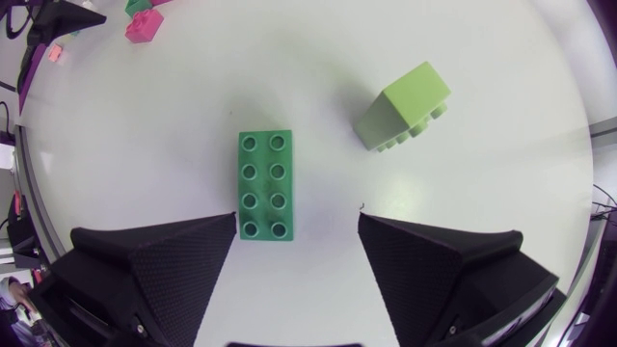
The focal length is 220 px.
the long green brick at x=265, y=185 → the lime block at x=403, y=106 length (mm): 80
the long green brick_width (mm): 31
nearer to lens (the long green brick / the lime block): lime block
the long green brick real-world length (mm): 61
